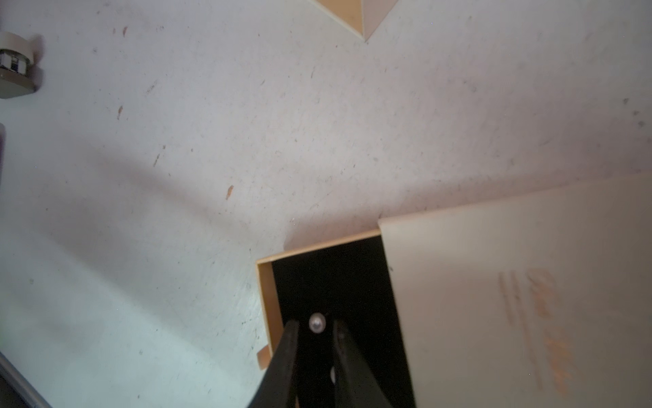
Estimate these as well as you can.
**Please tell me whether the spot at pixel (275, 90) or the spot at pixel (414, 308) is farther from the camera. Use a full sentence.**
Checking the spot at pixel (275, 90) against the spot at pixel (414, 308), the farther from the camera turns out to be the spot at pixel (275, 90).

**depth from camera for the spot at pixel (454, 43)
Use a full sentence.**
The spot at pixel (454, 43) has a depth from the camera of 12 centimeters.

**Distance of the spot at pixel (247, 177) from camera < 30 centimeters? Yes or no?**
Yes

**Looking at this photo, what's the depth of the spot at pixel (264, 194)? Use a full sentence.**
In camera coordinates, the spot at pixel (264, 194) has a depth of 15 centimeters.

